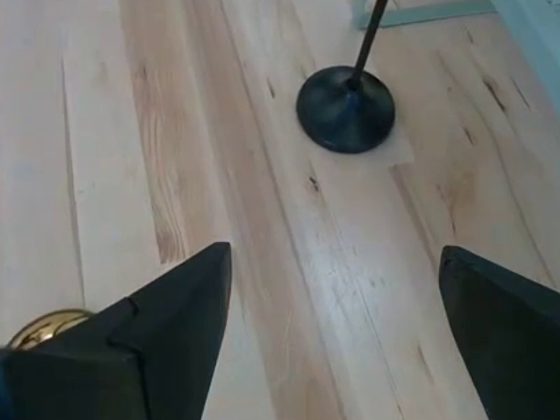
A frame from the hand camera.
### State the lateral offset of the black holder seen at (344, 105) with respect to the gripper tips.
2.1 centimetres to the right

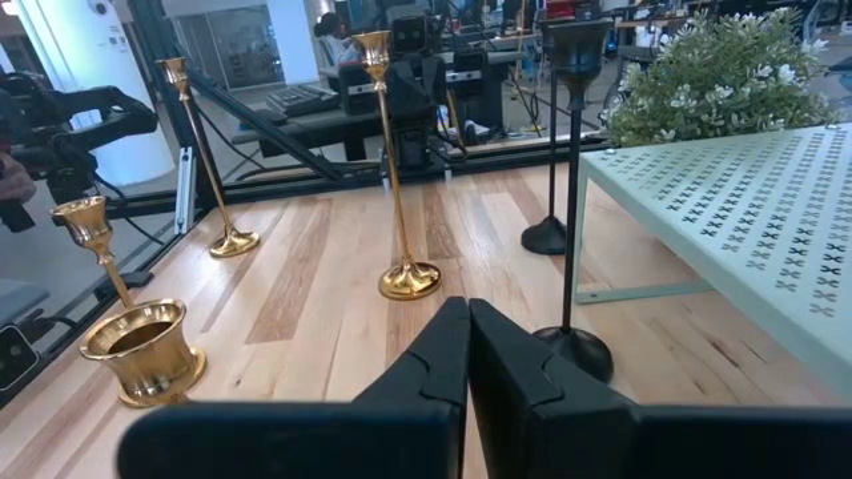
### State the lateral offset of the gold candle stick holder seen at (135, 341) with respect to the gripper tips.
25.1 centimetres to the left

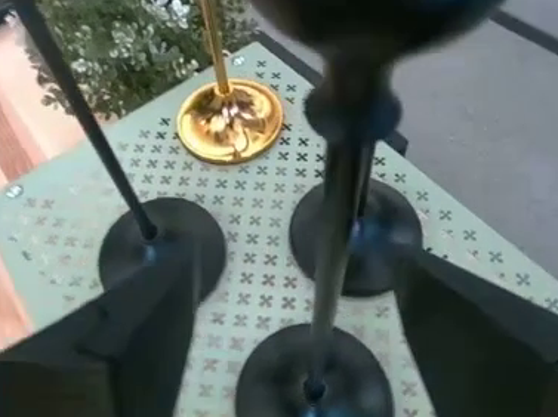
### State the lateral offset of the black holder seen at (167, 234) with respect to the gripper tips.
5.3 centimetres to the left

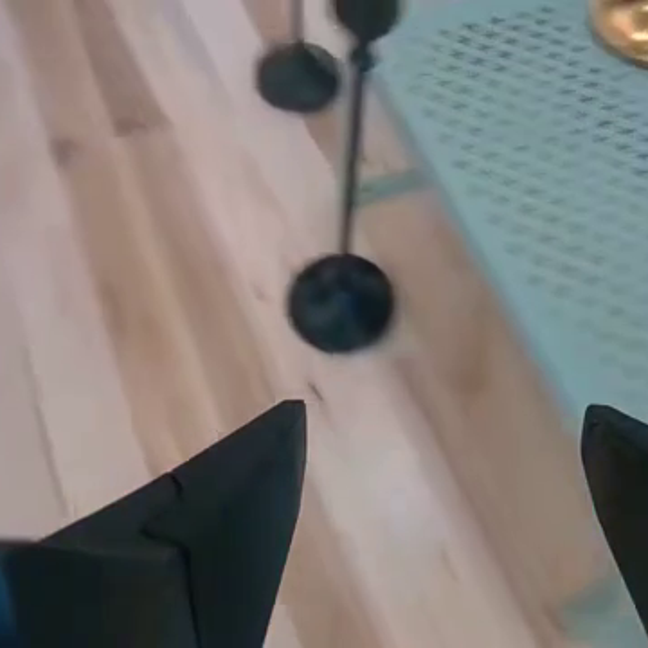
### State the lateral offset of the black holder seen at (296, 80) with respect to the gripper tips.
8.2 centimetres to the left

